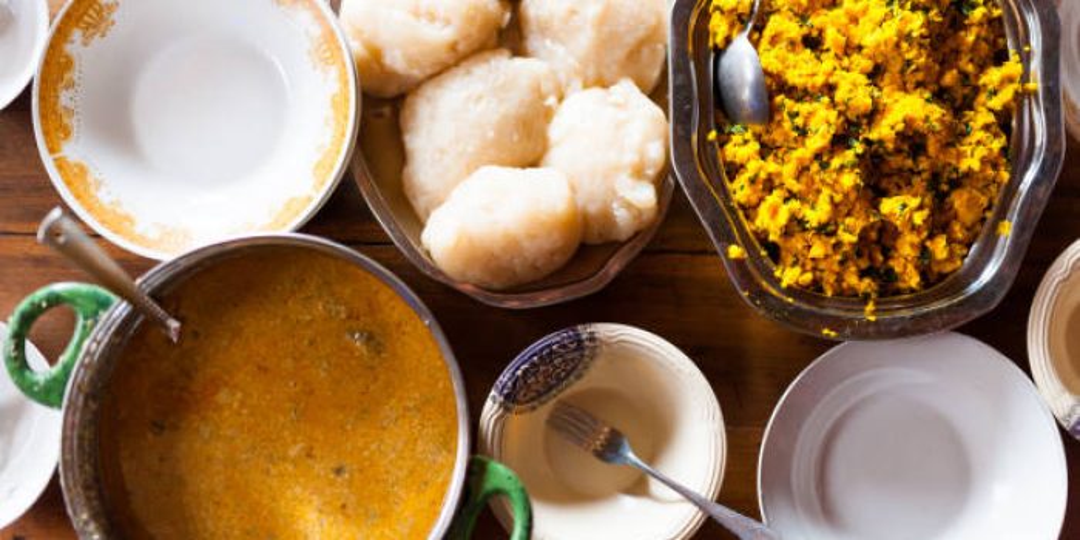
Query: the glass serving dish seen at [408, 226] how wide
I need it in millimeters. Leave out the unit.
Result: 196
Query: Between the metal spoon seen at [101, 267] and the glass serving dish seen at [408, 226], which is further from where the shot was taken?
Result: glass serving dish
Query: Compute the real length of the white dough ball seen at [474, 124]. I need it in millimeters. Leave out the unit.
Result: 123
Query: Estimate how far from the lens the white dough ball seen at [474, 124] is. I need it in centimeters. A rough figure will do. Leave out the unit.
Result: 95
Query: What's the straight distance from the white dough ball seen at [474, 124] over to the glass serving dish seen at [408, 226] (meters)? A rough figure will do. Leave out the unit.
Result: 0.08
